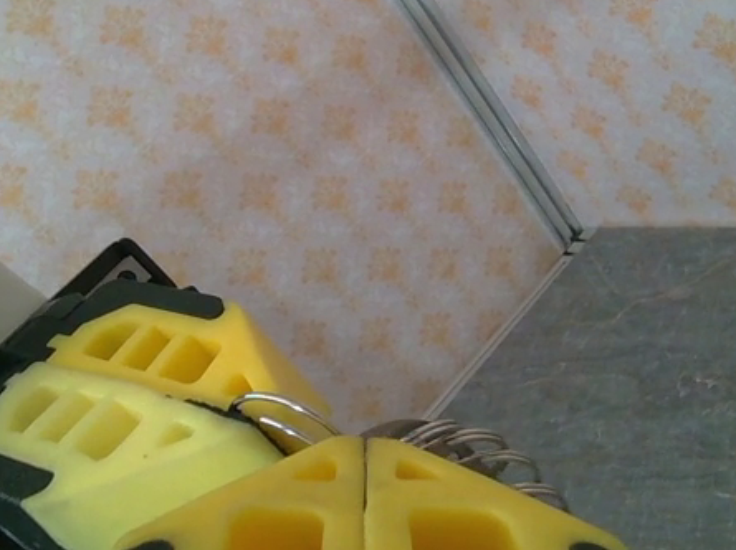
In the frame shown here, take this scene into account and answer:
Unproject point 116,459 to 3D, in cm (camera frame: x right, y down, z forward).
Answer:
(-4.0, 2.9, 10.5)

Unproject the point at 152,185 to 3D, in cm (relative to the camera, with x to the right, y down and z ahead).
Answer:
(-24.9, -10.4, 74.3)

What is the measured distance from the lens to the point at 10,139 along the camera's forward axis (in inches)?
26.69

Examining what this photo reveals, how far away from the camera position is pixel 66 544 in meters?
0.104

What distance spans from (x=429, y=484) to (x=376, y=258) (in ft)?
2.607

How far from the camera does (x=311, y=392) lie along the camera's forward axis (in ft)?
0.403

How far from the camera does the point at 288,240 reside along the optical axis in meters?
0.817

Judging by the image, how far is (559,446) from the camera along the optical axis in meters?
0.647

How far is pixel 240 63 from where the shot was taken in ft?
2.534

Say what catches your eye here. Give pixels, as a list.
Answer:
- silvery keyring (278, 415)

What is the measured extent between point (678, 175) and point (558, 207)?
221 millimetres

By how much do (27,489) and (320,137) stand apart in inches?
29.43

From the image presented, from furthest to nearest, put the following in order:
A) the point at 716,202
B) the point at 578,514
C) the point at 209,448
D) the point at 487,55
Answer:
the point at 487,55
the point at 716,202
the point at 578,514
the point at 209,448

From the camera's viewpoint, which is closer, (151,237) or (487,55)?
(151,237)

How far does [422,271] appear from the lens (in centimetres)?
90.3

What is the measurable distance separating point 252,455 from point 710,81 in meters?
0.679

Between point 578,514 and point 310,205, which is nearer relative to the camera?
point 578,514

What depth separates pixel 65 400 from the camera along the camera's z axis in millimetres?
122
